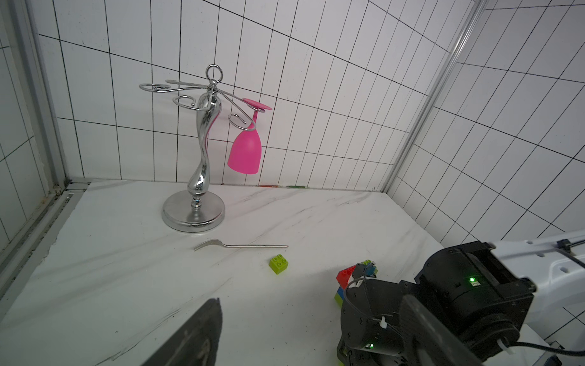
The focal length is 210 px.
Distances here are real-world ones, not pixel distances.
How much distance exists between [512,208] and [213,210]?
928 millimetres

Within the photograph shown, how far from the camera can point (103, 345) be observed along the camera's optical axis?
318mm

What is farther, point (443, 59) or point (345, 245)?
point (443, 59)

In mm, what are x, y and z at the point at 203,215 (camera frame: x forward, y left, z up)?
(552, 221, -77)

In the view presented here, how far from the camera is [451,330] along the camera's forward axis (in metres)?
0.190

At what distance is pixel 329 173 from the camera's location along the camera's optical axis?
0.917m

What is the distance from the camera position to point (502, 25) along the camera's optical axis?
0.690m

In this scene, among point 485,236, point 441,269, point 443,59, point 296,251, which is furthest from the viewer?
point 443,59

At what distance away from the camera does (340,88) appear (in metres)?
0.737

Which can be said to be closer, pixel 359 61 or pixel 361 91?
pixel 359 61

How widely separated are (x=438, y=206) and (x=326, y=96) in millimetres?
630

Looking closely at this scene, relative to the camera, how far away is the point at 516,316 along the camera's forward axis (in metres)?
0.175

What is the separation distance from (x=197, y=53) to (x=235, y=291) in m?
0.541

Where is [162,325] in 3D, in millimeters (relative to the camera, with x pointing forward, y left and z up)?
(353, 207, -213)

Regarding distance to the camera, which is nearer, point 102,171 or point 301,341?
point 301,341

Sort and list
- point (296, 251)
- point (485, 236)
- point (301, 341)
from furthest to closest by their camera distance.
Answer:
point (485, 236) → point (296, 251) → point (301, 341)

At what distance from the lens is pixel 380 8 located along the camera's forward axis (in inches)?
25.34

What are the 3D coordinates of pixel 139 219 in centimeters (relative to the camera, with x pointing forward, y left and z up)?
(50.8, 34.6, -7.8)

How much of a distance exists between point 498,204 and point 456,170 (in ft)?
0.578

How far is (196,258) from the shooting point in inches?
18.38

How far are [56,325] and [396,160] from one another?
112.8 cm

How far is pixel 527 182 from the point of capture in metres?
0.622

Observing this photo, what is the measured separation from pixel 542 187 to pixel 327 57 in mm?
747
